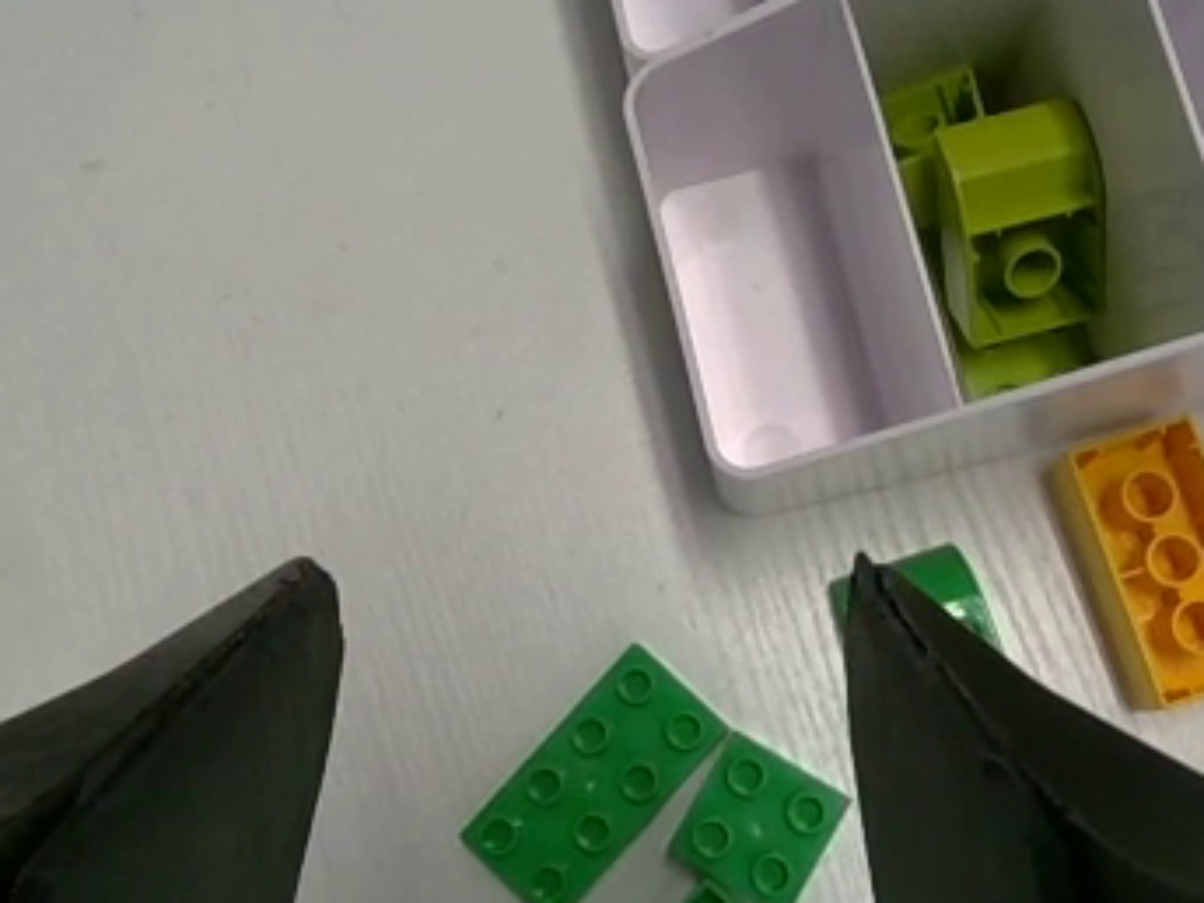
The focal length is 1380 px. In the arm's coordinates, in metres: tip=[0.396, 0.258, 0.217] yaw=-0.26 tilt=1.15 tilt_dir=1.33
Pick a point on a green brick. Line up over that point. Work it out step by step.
Green brick: at (635, 736)
Spot straight below the gripper: (655, 717)
Offset right in the picture: about -0.005 m
Offset up in the picture: about -0.005 m
Picture right, in the arm's axes = (cos(yaw), sin(yaw)) = (cos(-0.26), sin(-0.26)) = (0.966, -0.257)
Picture up, in the arm's axes = (-sin(yaw), cos(yaw)) = (0.257, 0.966)
Move = offset right * picture right + offset up * picture up = -0.005 * (0.966, -0.257) + (-0.005) * (0.257, 0.966) = (-0.006, -0.004) m
Goal = tip + move = (0.396, 0.258) + (-0.006, -0.004) = (0.390, 0.254) m
Distance to move = sqrt((-0.006)^2 + (-0.004)^2) = 0.007 m
Lined up already (within 0.02 m)? 0.007 < 0.02, so yes
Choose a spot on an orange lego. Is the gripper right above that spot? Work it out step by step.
Orange lego: at (1181, 600)
Spot straight below the gripper: (655, 717)
Offset right in the picture: about 0.125 m
Offset up in the picture: about 0.026 m
Picture right, in the arm's axes = (cos(yaw), sin(yaw)) = (cos(-0.26), sin(-0.26)) = (0.966, -0.257)
Picture up, in the arm's axes = (-sin(yaw), cos(yaw)) = (0.257, 0.966)
Move = offset right * picture right + offset up * picture up = 0.125 * (0.966, -0.257) + 0.026 * (0.257, 0.966) = (0.127, -0.007) m
Goal = tip + move = (0.396, 0.258) + (0.127, -0.007) = (0.523, 0.251) m
Distance to move = sqrt(0.127^2 + (-0.007)^2) = 0.127 m
Lined up (within 0.02 m)? 0.127 >= 0.02, so no
